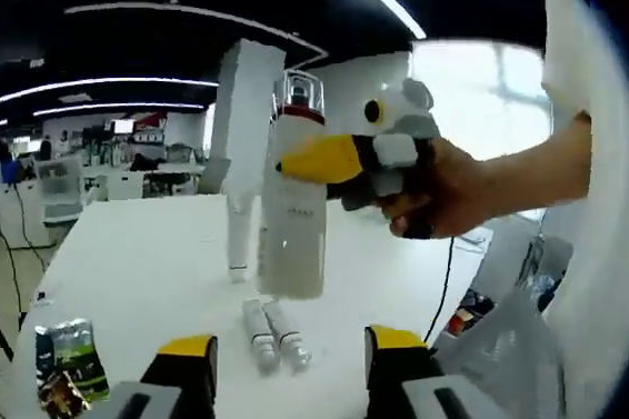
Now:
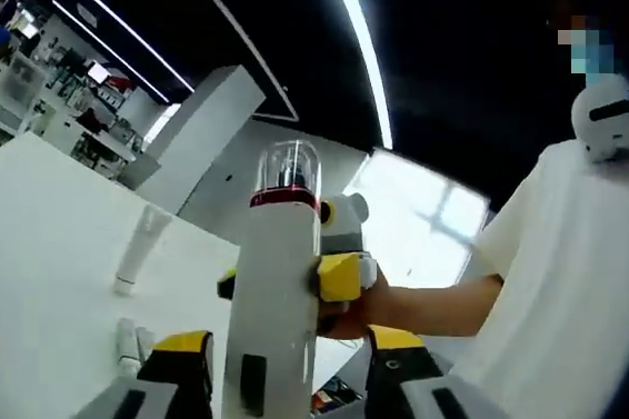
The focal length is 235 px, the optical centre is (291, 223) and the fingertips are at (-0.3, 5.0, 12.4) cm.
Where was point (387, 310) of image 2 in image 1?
[480, 189]
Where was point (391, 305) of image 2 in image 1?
[481, 181]
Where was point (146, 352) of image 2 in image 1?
[276, 323]
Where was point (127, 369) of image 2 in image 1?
[260, 347]
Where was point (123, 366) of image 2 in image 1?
[257, 344]
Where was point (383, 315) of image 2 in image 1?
[480, 196]
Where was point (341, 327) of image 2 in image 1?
[442, 225]
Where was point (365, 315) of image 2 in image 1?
[459, 204]
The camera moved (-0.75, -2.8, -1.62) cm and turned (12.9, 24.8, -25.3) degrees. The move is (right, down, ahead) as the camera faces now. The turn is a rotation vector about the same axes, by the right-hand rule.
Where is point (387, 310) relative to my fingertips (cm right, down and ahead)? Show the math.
In image 1: (480, 189)
Lens distortion: too large to triangulate
Depth ≈ 24.0 cm
Right of the camera ≈ 10.9 cm
Down from the camera ≈ 9.9 cm
Offset = (right, down, depth) − fingertips = (10.9, 9.9, 24.0) − (-0.3, 5.0, 12.4) = (11.2, 4.9, 11.6) cm
Between the fingers? no
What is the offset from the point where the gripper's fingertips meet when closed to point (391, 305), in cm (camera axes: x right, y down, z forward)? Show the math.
In image 1: (481, 181)
Lens distortion: too large to triangulate
Depth ≈ 24.2 cm
Right of the camera ≈ 11.5 cm
Down from the camera ≈ 9.4 cm
Offset = (right, down, depth) − fingertips = (11.5, 9.4, 24.2) − (-0.3, 5.0, 12.4) = (11.8, 4.4, 11.8) cm
Between the fingers? no
